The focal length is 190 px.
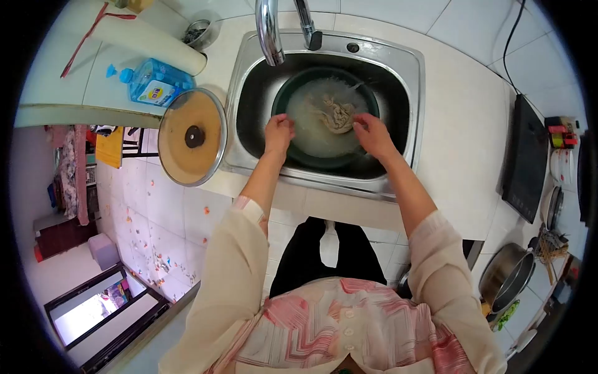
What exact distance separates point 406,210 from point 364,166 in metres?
0.257

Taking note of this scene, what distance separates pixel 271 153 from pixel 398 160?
0.244 meters

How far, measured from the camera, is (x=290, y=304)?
22.6 cm

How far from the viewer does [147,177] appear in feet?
5.052

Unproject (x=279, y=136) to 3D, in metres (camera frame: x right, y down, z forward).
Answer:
(-0.046, -0.088, 0.388)

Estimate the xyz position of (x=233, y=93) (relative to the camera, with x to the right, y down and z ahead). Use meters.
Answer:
(-0.178, -0.223, 0.441)

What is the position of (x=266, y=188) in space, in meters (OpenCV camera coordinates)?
(-0.065, 0.017, 0.351)

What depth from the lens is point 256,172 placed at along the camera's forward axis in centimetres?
35.5

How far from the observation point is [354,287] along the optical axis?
0.263 m

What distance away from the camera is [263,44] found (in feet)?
0.544

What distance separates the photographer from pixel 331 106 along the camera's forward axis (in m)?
0.529

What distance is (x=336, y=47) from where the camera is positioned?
0.395 meters

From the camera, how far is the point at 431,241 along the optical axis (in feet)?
0.809

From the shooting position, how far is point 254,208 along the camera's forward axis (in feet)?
1.017

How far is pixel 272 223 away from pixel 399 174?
92.4cm

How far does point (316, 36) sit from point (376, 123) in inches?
8.65

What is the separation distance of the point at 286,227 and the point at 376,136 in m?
0.924
